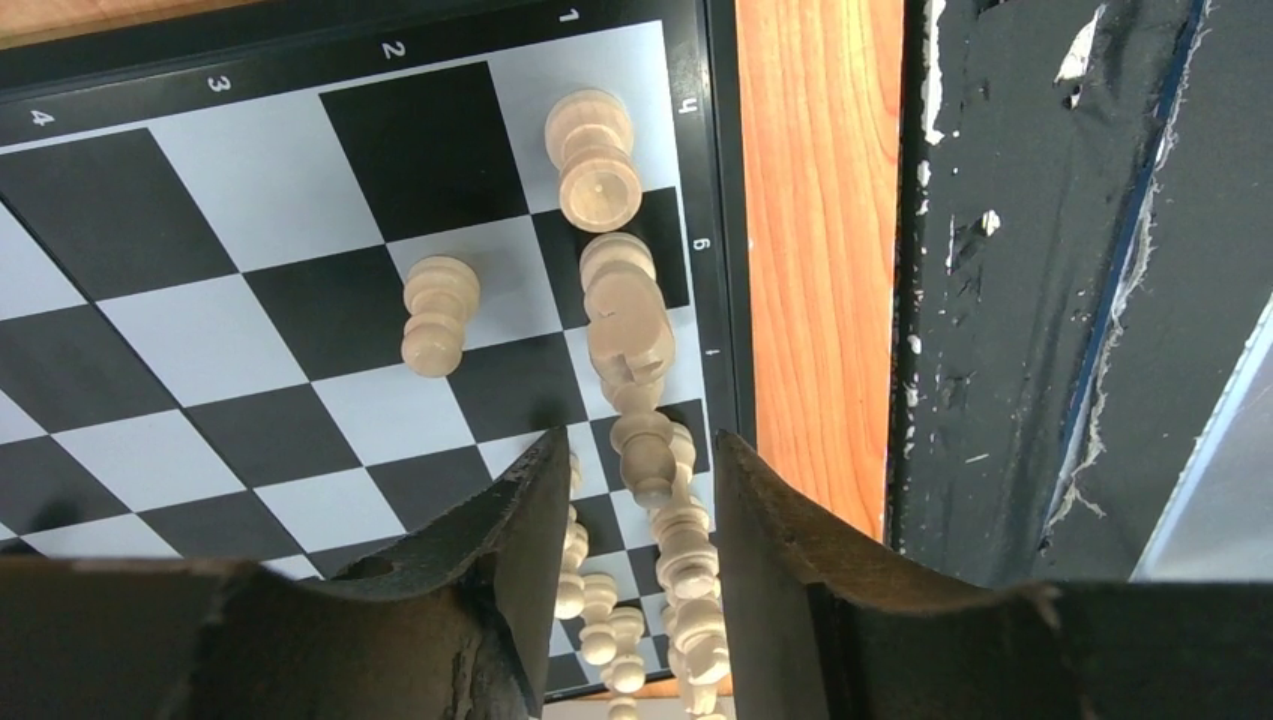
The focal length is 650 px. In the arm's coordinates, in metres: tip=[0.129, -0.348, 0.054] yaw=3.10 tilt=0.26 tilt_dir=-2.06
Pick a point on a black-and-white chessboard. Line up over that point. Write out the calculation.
Black-and-white chessboard: pixel (231, 191)
Spot straight below the gripper: (631, 371)
Error right in the picture ≈ -0.079 m
Error up in the picture ≈ 0.054 m
Picture right, in the arm's axes = (cos(yaw), sin(yaw)) = (cos(3.10), sin(3.10)) = (-0.999, 0.042)
Picture up, in the arm's axes = (-sin(yaw), cos(yaw)) = (-0.042, -0.999)
Move = error right × picture right + error up × picture up = -0.079 × (-0.999, 0.042) + 0.054 × (-0.042, -0.999) = (0.077, -0.057) m
Goal = tip + move = (0.129, -0.348) + (0.077, -0.057) = (0.206, -0.405) m
Length of the move = √(0.077² + (-0.057)²) = 0.096 m
Lined up to begin with (within 0.02 m)? 0.096 ≥ 0.02, so no
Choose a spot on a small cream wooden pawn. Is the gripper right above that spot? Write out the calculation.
Small cream wooden pawn: pixel (443, 288)
Spot straight below the gripper: (631, 371)
Error right in the picture ≈ -0.040 m
Error up in the picture ≈ 0.034 m
Picture right, in the arm's axes = (cos(yaw), sin(yaw)) = (cos(3.10), sin(3.10)) = (-0.999, 0.042)
Picture up, in the arm's axes = (-sin(yaw), cos(yaw)) = (-0.042, -0.999)
Move = error right × picture right + error up × picture up = -0.040 × (-0.999, 0.042) + 0.034 × (-0.042, -0.999) = (0.039, -0.036) m
Goal = tip + move = (0.129, -0.348) + (0.039, -0.036) = (0.168, -0.384) m
Length of the move = √(0.039² + (-0.036)²) = 0.053 m
Lined up (within 0.02 m)? 0.053 ≥ 0.02, so no
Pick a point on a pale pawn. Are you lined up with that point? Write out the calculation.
Pale pawn: pixel (598, 645)
Spot straight below the gripper: (631, 371)
Error right in the picture ≈ -0.012 m
Error up in the picture ≈ -0.096 m
Picture right, in the arm's axes = (cos(yaw), sin(yaw)) = (cos(3.10), sin(3.10)) = (-0.999, 0.042)
Picture up, in the arm's axes = (-sin(yaw), cos(yaw)) = (-0.042, -0.999)
Move = error right × picture right + error up × picture up = -0.012 × (-0.999, 0.042) + (-0.096) × (-0.042, -0.999) = (0.016, 0.095) m
Goal = tip + move = (0.129, -0.348) + (0.016, 0.095) = (0.145, -0.253) m
Length of the move = √(0.016² + 0.095²) = 0.096 m
Lined up (within 0.02 m)? 0.096 ≥ 0.02, so no
